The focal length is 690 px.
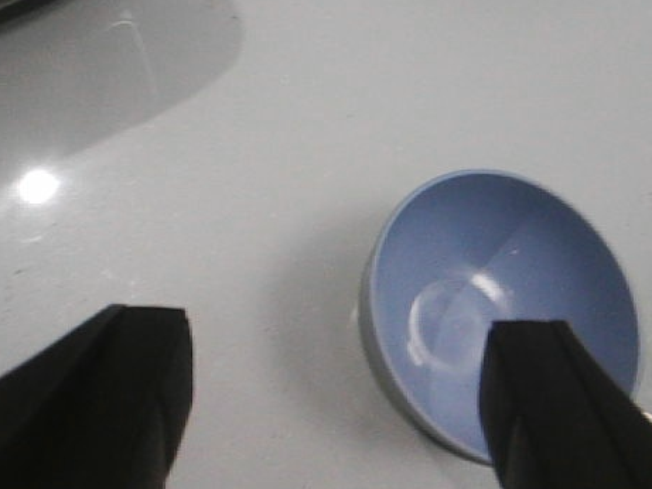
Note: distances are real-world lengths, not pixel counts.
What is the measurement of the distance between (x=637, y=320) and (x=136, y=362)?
27.9 centimetres

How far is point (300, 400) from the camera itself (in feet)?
1.194

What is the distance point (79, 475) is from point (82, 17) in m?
0.405

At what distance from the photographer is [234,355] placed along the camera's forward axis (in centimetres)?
37.0

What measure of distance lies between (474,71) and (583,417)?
14.40 inches

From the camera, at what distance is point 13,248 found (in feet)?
1.262

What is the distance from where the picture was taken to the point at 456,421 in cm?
33.1

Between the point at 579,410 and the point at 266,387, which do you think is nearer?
the point at 579,410

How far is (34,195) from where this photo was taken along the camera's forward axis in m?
0.394

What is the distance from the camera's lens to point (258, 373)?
14.47 inches

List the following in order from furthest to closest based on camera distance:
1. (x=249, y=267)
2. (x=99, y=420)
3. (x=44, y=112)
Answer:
1. (x=44, y=112)
2. (x=249, y=267)
3. (x=99, y=420)

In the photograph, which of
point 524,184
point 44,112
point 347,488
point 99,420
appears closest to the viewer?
point 99,420

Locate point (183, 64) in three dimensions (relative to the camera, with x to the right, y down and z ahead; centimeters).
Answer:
(-8.7, -11.0, 42.2)

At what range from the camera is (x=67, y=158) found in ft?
1.317

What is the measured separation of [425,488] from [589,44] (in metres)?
0.287

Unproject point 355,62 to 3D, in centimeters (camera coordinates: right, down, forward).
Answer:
(1.8, -11.3, 42.5)

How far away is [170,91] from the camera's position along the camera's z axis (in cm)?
41.6

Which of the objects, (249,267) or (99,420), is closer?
(99,420)

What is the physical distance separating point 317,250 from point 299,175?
0.153ft

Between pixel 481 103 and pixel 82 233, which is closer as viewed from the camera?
pixel 82 233

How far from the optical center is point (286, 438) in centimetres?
35.8

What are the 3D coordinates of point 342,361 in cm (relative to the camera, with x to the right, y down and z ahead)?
(0.9, 6.1, 37.0)

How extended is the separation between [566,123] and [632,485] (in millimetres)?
371
